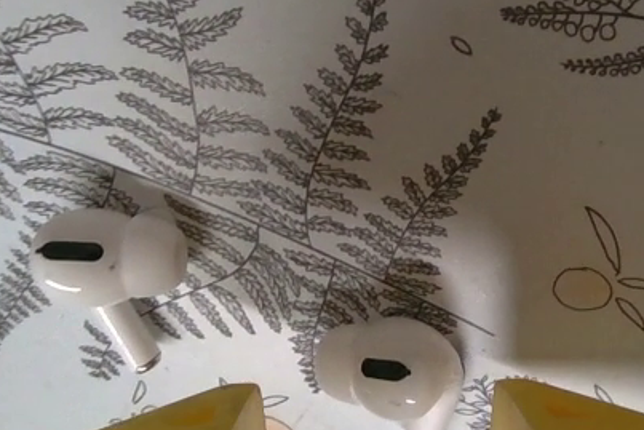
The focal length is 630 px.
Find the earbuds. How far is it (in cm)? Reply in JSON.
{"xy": [390, 373], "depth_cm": 9.4}
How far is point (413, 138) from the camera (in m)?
0.088
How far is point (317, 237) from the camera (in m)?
0.098
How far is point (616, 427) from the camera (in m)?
0.073
